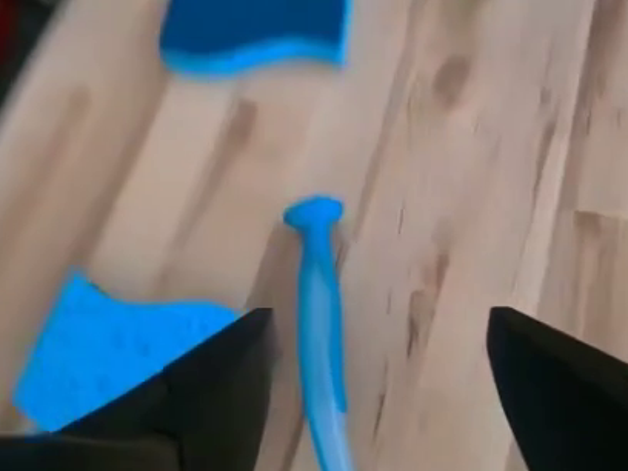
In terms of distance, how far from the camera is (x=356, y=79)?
0.904 ft

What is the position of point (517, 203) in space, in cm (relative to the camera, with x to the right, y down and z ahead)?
(10.0, -1.5, 23.9)

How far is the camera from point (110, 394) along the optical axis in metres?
0.246

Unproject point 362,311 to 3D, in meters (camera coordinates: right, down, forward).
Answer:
(0.023, 0.036, 0.237)

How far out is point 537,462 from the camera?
0.083 metres

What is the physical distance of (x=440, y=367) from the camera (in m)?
0.226

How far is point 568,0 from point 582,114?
2.84 inches

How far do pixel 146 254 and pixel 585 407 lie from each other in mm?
232

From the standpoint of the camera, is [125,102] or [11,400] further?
[125,102]

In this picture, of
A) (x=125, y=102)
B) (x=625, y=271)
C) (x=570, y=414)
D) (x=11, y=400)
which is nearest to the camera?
(x=570, y=414)

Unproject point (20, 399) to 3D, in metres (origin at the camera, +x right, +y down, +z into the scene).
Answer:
(-0.144, 0.081, 0.253)

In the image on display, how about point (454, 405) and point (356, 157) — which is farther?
point (356, 157)

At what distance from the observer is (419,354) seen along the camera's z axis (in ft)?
0.751

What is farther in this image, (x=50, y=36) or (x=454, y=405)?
(x=50, y=36)

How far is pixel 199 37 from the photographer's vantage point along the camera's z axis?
28.5cm

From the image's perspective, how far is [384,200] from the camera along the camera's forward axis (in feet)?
0.824

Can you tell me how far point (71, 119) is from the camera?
0.299 meters

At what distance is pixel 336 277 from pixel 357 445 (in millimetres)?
77

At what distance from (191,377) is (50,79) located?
0.300m

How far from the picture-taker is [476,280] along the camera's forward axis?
232mm

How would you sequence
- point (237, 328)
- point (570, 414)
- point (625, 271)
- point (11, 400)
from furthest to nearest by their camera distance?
point (11, 400), point (625, 271), point (237, 328), point (570, 414)

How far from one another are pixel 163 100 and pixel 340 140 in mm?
107

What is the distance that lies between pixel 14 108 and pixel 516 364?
32.3cm
